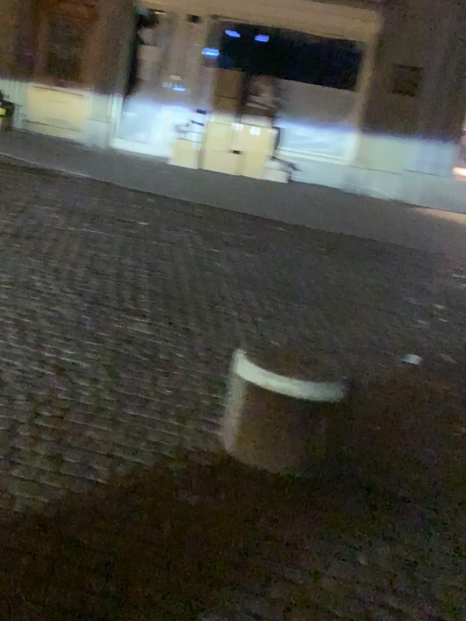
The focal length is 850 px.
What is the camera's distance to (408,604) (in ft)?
8.40

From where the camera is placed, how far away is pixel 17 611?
2179 millimetres

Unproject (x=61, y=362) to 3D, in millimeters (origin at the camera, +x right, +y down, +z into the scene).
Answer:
(-814, 248, 4047)

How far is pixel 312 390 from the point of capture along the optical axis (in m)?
3.21

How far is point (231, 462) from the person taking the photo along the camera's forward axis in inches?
130

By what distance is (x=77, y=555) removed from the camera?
248 centimetres

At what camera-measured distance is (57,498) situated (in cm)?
279

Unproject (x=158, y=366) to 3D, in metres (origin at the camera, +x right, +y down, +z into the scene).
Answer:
(-0.37, 0.28, 4.25)

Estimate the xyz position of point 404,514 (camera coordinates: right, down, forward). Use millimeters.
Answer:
(609, 730, 3122)

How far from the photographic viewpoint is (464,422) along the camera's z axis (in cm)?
428

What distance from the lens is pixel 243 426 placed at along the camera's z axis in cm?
332

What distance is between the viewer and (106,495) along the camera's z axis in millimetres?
2876
